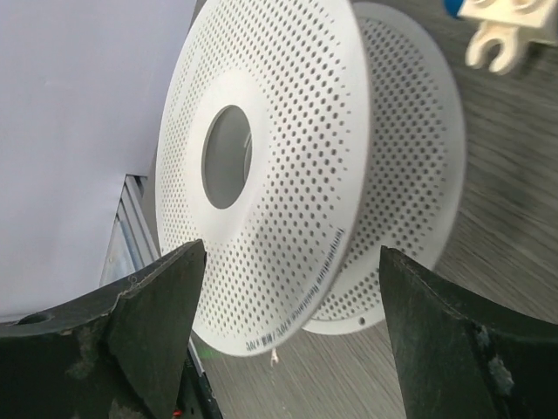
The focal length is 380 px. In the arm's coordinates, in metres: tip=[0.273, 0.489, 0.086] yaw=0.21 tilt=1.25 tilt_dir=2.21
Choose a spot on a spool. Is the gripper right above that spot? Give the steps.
Spool: at (273, 143)
Where the gripper would land: (289, 253)
Offset right in the picture ~ -0.008 m
Offset up in the picture ~ 0.046 m
Picture right, in the arm's axes = (cos(yaw), sin(yaw)) = (cos(0.21), sin(0.21)) = (0.978, 0.208)
Picture up, in the arm's axes = (-sin(yaw), cos(yaw)) = (-0.208, 0.978)
Move = offset right * picture right + offset up * picture up = -0.008 * (0.978, 0.208) + 0.046 * (-0.208, 0.978) = (-0.017, 0.043) m
Target = tip + move = (0.273, 0.489) + (-0.017, 0.043) = (0.256, 0.532) m
Length of the move = sqrt((-0.017)**2 + 0.043**2) = 0.046 m
Lined up (within 0.02 m)? 0.046 >= 0.02, so no
